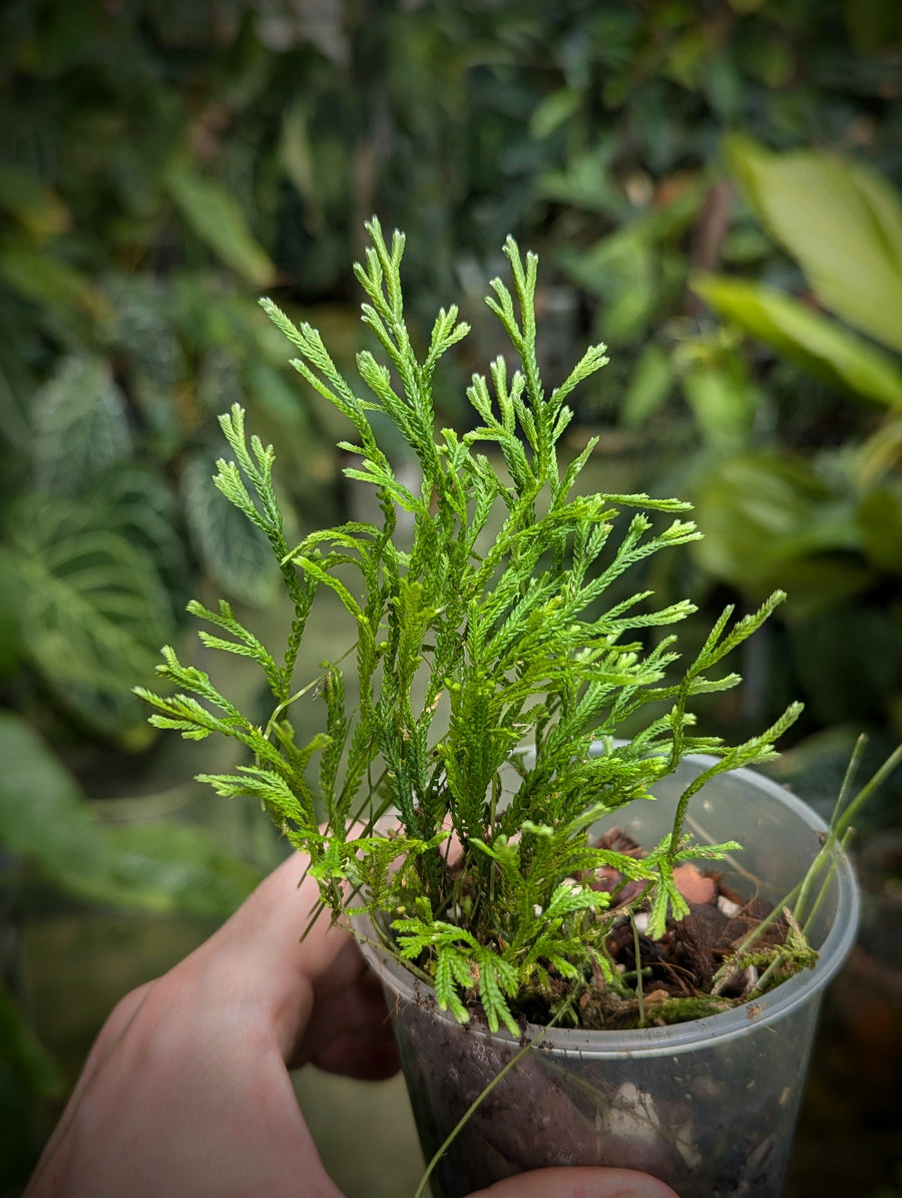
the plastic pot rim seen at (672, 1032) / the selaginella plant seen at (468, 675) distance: 71 mm
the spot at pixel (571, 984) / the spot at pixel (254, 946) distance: 70 mm
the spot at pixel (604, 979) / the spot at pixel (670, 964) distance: 14 mm
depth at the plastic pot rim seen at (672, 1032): 272 mm
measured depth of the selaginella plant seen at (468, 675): 287 mm
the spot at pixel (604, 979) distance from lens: 291 mm
